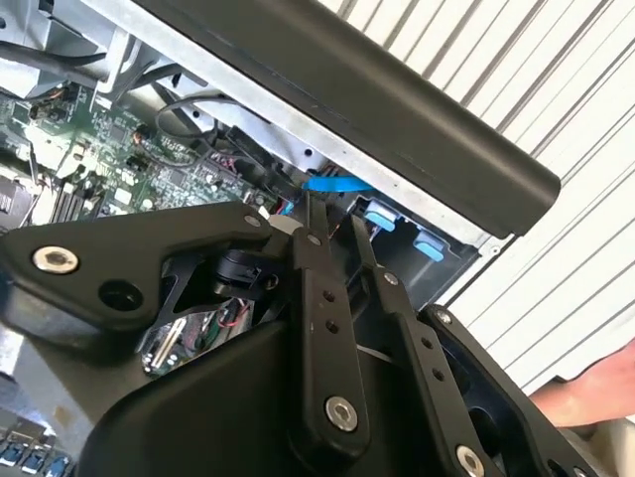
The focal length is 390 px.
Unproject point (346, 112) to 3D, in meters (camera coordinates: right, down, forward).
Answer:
(0.013, -0.052, 0.167)

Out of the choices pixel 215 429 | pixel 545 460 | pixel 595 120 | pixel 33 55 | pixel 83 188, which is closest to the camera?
pixel 215 429

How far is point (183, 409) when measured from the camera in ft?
0.20

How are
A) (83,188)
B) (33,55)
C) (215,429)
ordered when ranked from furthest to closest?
(83,188)
(33,55)
(215,429)

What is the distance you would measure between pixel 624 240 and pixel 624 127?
0.361 ft

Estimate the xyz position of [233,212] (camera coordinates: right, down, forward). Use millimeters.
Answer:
(-24, -7, 114)

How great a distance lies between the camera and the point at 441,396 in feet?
0.27

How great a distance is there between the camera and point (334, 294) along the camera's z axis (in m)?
0.10

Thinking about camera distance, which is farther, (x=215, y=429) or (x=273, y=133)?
(x=273, y=133)

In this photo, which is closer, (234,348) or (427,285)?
(234,348)

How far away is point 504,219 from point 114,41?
192 millimetres

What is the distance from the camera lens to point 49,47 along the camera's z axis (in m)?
0.23

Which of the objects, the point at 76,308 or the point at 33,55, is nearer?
the point at 76,308

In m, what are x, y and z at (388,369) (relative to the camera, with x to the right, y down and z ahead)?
(0.017, 0.032, 0.093)

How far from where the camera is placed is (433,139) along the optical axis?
0.557 feet

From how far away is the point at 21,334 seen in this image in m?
0.07

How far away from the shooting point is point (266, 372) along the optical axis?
0.252ft

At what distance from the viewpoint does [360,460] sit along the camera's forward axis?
0.07 meters

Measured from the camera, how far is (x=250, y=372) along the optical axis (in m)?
0.07

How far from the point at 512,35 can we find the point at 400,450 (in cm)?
31.9

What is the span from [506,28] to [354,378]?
1.025 feet

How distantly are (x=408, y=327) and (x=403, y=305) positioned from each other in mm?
16

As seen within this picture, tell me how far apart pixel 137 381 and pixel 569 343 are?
1.585ft
